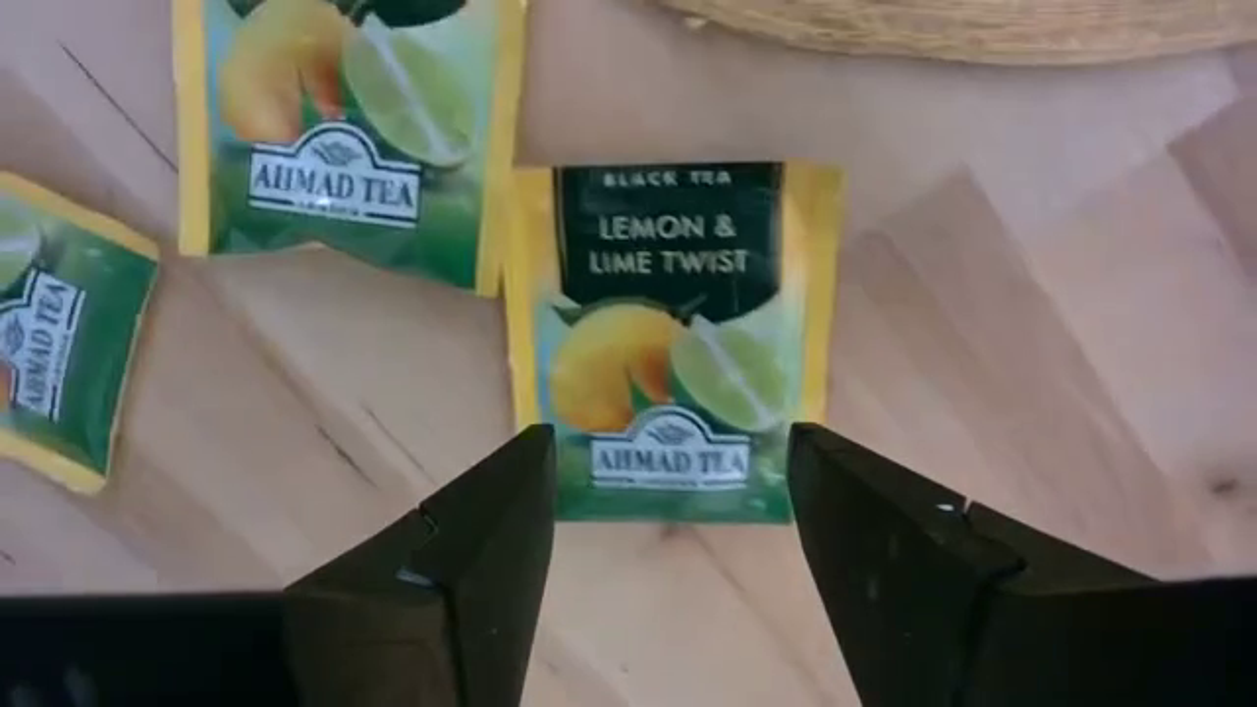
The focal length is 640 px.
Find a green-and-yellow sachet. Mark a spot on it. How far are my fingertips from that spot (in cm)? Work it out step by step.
Where the fingertips would meet: at (687, 457), depth ≈ 10.9 cm
Green-and-yellow sachet: at (666, 334), depth ≈ 12.7 cm
Ahead = object depth − fingertip depth = 12.7 − 10.9 = 1.8 cm
Right of the fingertips ≈ -0.2 cm
Down from the fingertips ≈ -2.1 cm
Straight-line distance = √(ahead² + right² + down²) = √(1.8² + (-0.2)² + (-2.1)²) = 2.8 cm
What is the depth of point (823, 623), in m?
0.15
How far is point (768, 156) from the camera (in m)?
0.12
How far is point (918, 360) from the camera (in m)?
0.13
